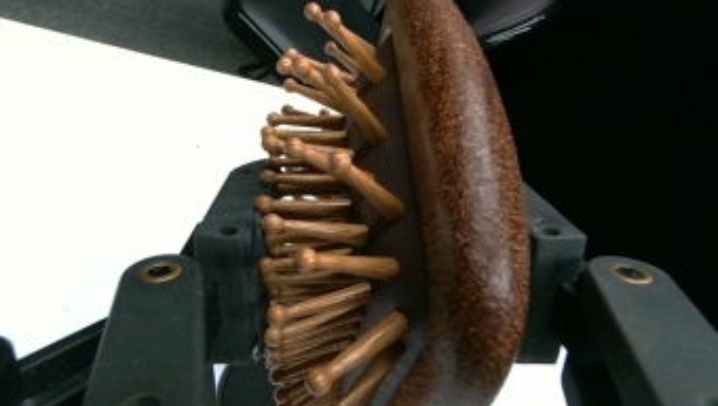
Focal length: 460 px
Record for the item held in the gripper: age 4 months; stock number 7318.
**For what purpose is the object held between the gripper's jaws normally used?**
Brushing hair

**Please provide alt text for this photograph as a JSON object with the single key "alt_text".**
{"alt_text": "A brown hairbrush with wooden bristles held between the black jaws of a gripper above a white surface."}

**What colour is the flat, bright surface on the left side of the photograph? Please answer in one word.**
White

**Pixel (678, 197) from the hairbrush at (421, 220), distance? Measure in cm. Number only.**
119.5

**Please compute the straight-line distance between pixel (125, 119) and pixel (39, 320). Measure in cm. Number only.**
14.3

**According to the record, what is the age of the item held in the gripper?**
The item held in the gripper is 4 months old.

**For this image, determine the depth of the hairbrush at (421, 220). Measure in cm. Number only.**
7.3

